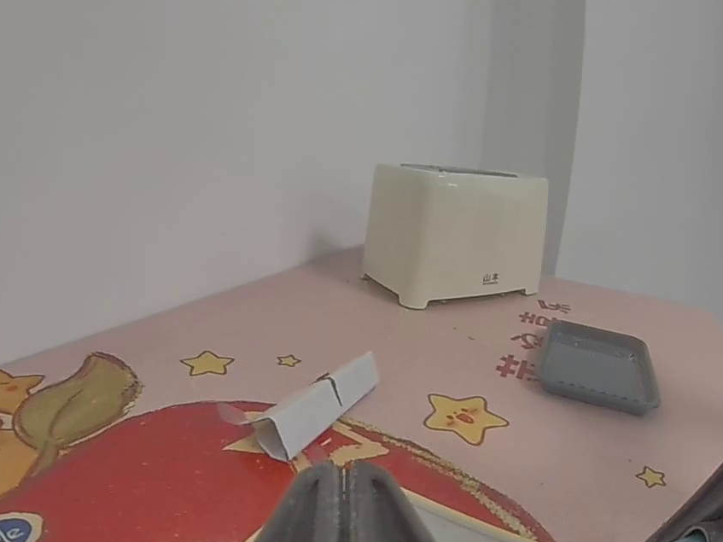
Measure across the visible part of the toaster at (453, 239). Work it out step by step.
Actual span ≈ 14.4 cm
Edges: (449, 298), (460, 168)
Span in pixels = √((460 − 449)² + (298 − 168)²) = 130 px
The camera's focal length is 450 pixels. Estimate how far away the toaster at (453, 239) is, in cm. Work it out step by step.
Depth = focal length × actual span / span in pixels = 450 × 14.4 / 130 = 49.8 cm
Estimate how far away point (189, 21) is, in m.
0.380
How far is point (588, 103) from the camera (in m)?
0.841
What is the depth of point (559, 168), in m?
0.913
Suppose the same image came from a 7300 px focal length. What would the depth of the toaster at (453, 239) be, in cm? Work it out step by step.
Depth = focal length × actual span / span in pixels = 7300 × 14.4 / 130 = 808.6 cm
